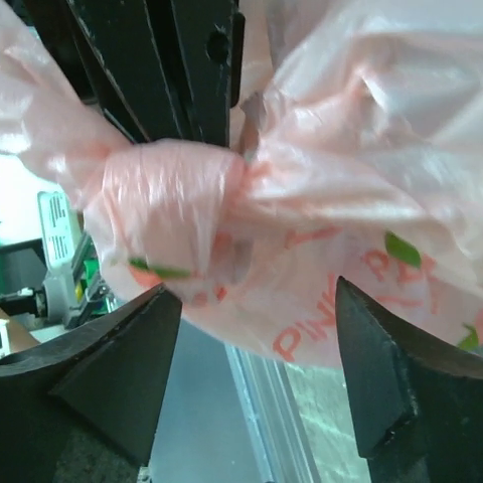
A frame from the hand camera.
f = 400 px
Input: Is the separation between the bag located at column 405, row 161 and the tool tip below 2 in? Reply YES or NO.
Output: NO
